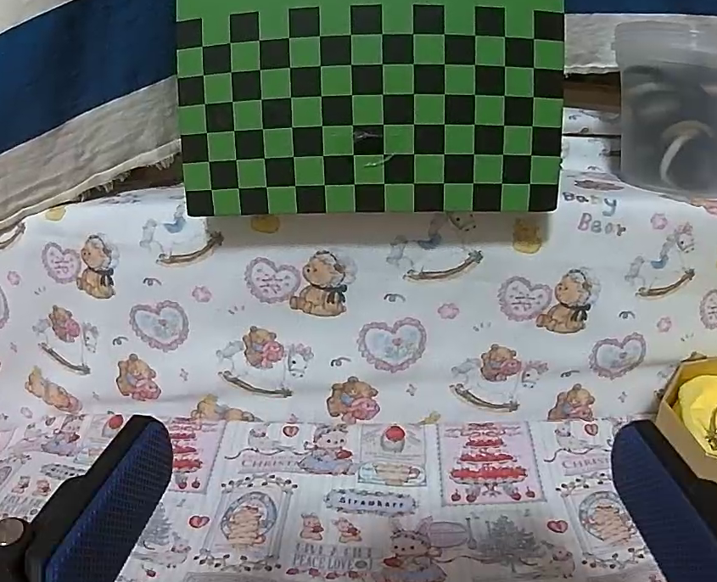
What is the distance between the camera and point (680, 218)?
0.810 feet

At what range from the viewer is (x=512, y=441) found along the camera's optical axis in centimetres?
27.4

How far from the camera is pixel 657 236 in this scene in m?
0.25

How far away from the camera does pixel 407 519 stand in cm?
23.6

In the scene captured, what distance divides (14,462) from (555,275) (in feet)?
1.14

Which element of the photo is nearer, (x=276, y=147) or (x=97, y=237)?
(x=276, y=147)

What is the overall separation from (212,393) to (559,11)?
0.27 m

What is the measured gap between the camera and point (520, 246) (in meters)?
0.26

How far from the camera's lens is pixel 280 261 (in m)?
0.27

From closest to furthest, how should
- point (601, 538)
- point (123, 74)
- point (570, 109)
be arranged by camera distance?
point (601, 538)
point (123, 74)
point (570, 109)

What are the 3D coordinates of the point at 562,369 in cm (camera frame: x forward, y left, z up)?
(28.2, -11.7, -4.6)

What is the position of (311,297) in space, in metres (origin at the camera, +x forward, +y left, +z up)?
(0.273, 0.025, -0.003)

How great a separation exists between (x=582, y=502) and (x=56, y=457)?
0.30 metres

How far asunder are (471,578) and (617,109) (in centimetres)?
32.9

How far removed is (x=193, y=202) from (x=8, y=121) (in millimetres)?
129

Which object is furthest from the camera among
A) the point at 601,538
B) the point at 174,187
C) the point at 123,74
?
the point at 174,187

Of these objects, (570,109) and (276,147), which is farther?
(570,109)

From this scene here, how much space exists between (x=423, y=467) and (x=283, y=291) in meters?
0.12

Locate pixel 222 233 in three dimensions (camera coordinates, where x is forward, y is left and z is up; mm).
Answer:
(262, 70, 29)

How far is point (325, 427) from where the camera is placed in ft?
0.96

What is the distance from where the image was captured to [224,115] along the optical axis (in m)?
0.22

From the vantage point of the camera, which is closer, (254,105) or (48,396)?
(254,105)

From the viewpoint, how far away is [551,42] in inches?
7.77
